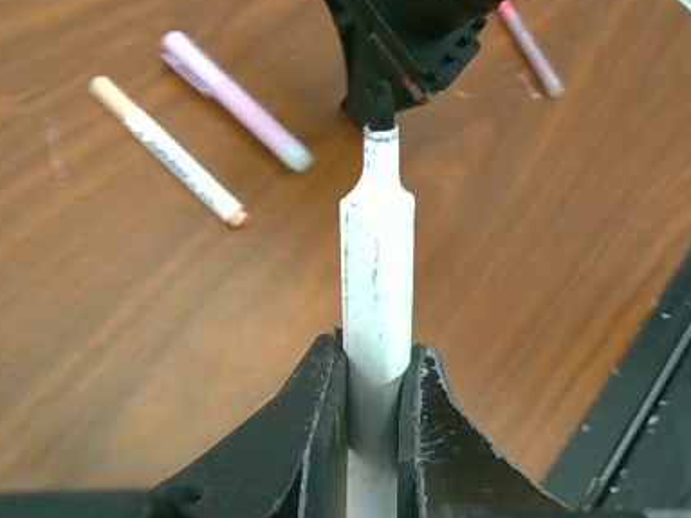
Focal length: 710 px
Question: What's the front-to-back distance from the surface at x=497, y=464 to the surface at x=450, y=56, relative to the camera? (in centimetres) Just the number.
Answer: 30.9

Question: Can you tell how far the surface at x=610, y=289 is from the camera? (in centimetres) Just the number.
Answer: 47.7

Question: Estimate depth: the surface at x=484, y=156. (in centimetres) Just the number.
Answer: 49.5

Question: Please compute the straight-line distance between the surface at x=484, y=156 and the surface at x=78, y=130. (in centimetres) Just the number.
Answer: 26.4

